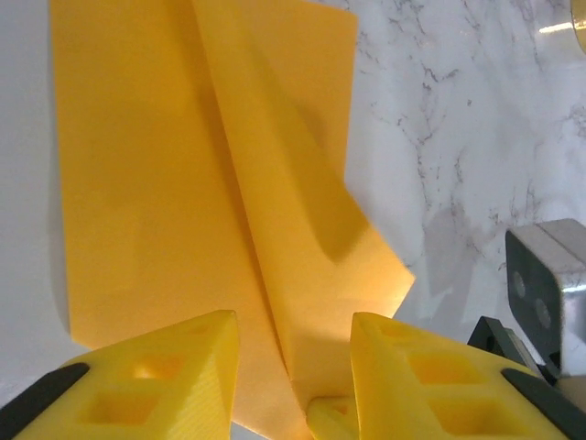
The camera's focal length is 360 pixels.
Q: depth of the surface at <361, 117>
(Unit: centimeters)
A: 14.6cm.
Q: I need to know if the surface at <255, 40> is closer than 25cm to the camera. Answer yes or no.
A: Yes.
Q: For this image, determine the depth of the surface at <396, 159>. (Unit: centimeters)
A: 16.3cm.
